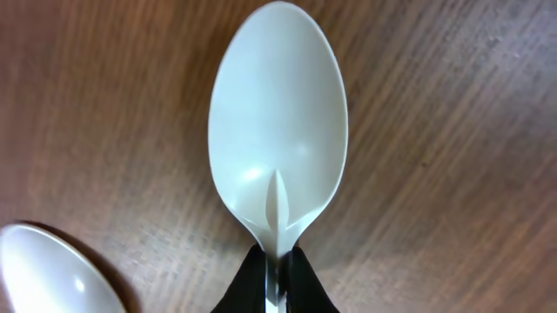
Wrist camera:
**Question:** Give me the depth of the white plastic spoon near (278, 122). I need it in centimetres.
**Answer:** The white plastic spoon near (278, 122) sits about 7.9 centimetres away.

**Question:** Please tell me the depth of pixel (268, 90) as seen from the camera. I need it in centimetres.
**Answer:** 7.7 centimetres, roughly.

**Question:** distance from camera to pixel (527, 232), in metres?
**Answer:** Somewhere near 0.095 metres.

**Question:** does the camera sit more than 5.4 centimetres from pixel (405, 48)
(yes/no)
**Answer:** yes

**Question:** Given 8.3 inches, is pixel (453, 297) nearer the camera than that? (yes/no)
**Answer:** yes

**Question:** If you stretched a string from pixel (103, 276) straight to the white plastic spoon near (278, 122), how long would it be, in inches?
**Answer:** Just about 3.3 inches.

